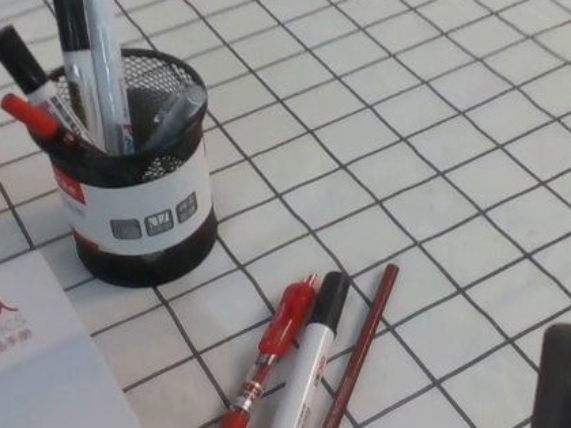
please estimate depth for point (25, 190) About 52.1 centimetres from the camera.
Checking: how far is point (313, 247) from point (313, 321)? Close to 6.3 centimetres.
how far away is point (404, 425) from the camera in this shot That's 39.8 centimetres.
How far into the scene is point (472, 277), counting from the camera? The camera is 45.8 centimetres from point (472, 277).
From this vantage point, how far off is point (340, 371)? Looks like 42.0 centimetres.
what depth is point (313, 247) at Point (313, 247) sits about 47.8 centimetres away.
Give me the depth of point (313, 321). Roughly 42.6 centimetres from the viewpoint.
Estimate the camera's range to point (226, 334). Maybe 43.9 centimetres.
